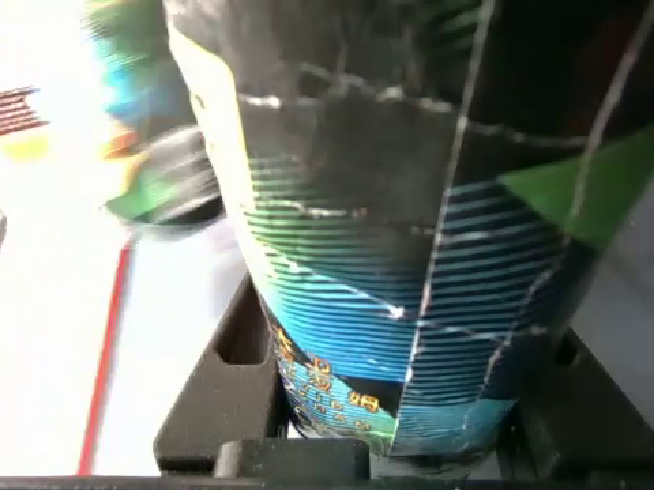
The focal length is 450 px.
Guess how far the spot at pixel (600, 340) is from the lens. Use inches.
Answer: 9.2 inches.
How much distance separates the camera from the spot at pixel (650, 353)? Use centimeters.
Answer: 22.2 centimeters.
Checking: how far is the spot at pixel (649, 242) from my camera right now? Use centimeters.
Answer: 22.8 centimeters.
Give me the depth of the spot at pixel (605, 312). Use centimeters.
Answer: 24.3 centimeters.
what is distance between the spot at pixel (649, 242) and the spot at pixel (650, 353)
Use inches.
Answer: 2.3 inches.
